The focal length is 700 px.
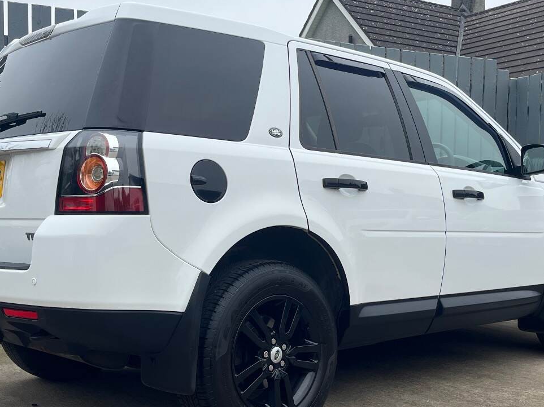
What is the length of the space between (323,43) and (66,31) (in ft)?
4.22

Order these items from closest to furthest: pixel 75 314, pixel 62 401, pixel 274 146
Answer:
pixel 75 314, pixel 274 146, pixel 62 401

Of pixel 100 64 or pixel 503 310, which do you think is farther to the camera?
pixel 503 310

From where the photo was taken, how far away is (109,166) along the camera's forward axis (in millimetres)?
2477

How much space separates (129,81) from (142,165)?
359mm

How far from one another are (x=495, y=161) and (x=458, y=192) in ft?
2.09

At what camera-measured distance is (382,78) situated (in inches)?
149

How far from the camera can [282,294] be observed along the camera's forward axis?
2931mm

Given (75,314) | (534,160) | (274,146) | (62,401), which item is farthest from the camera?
(534,160)

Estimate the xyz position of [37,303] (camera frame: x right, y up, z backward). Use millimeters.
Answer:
(-833, -356, -2477)

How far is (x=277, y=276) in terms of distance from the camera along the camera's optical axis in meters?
2.90

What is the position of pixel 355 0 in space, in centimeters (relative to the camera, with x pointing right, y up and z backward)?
(206, 501, -1762)

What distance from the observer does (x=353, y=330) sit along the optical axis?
331 centimetres

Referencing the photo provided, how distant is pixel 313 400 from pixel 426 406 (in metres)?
0.84

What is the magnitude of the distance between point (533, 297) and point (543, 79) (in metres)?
3.87

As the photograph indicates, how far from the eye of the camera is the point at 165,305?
2528mm

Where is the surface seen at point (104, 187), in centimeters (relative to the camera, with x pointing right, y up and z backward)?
(-59, 6, -247)

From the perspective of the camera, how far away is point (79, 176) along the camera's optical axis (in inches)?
98.1

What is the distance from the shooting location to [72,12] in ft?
18.5

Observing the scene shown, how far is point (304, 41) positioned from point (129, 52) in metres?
1.05

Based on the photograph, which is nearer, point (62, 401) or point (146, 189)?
point (146, 189)

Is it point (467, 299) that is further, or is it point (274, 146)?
point (467, 299)

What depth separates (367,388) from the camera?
13.0 ft
